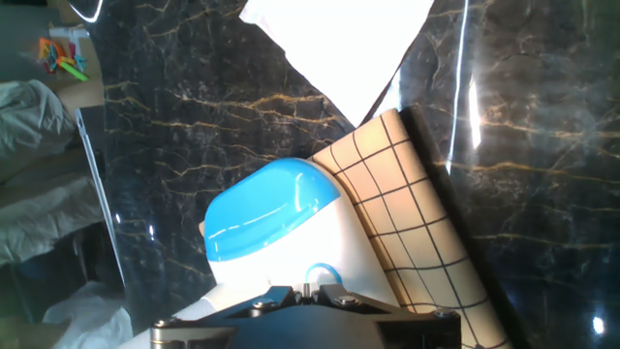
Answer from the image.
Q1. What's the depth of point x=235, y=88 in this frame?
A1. 33.7 cm

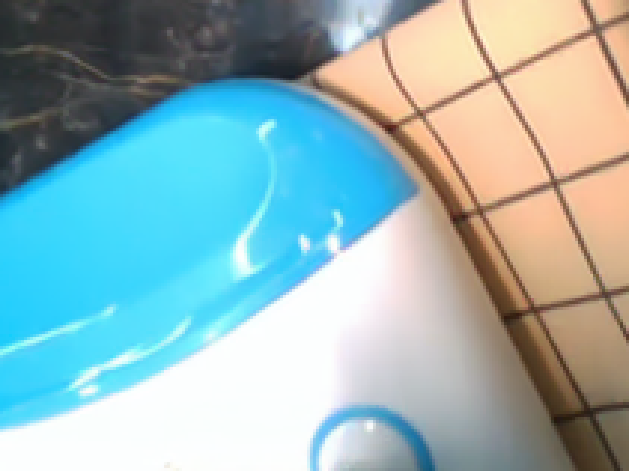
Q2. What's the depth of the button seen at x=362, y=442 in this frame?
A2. 27.0 cm

